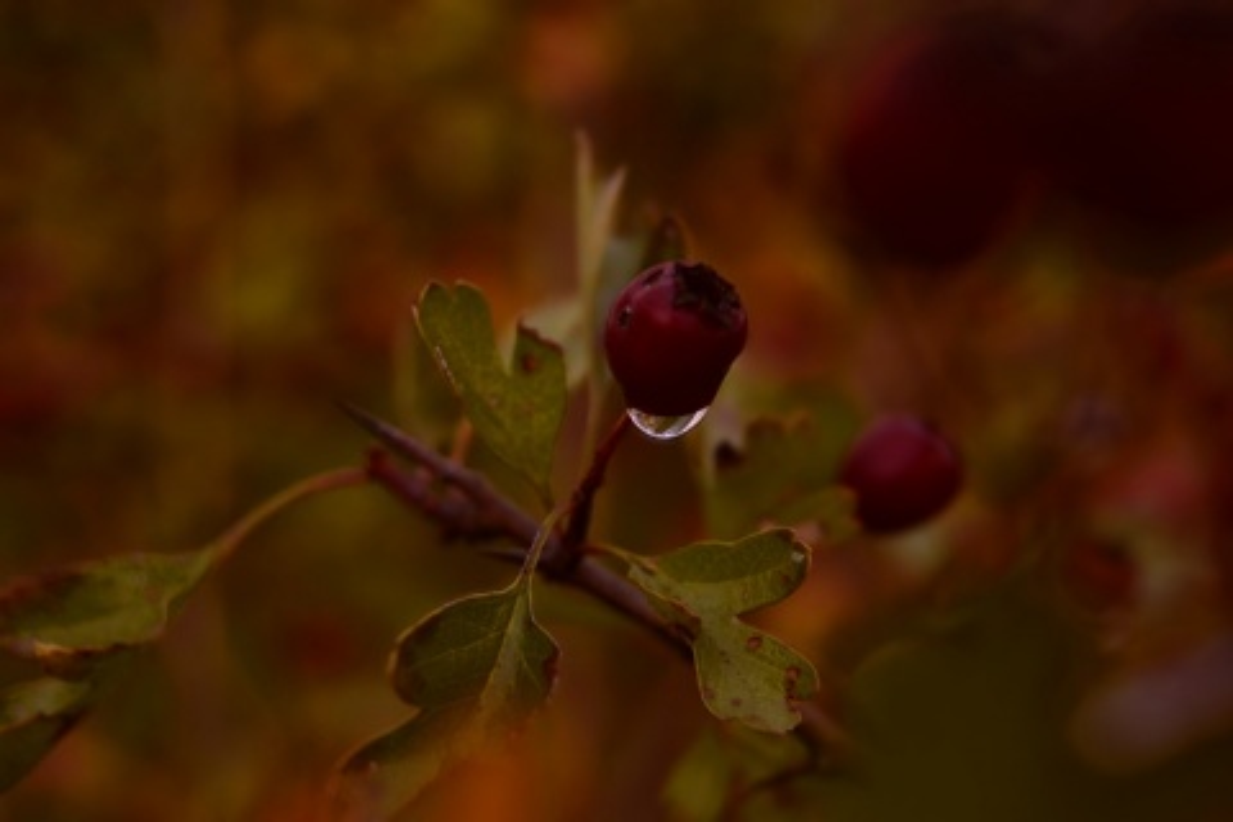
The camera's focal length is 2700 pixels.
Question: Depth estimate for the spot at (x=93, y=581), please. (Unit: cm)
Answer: Maybe 19.0 cm.

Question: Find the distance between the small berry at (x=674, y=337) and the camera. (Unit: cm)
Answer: That's 17.5 cm.

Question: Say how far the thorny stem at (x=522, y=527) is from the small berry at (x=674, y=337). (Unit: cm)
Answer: I'd say 2.4 cm.

